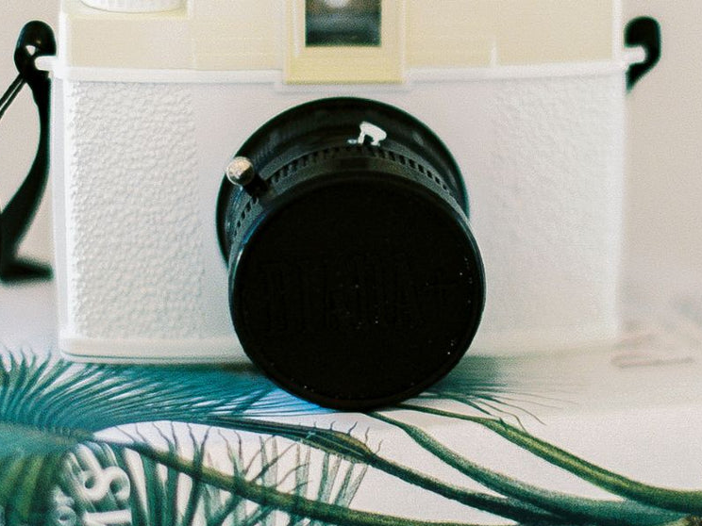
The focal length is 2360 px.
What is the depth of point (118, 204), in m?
0.506
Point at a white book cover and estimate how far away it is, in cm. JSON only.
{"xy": [369, 505], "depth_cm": 47.6}
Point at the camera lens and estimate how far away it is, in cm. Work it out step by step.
Position in the image: (350, 254)
Edge pixels: (319, 101), (381, 403)
Size in the image = √((381 − 319)² + (403 − 101)²) = 308 px
Physical size ≈ 6.3 cm
Depth = focal length × physical size / size in the image = 2360 × 6.3 / 308 = 48.3 cm
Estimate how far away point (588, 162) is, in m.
0.523
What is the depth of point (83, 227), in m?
0.507
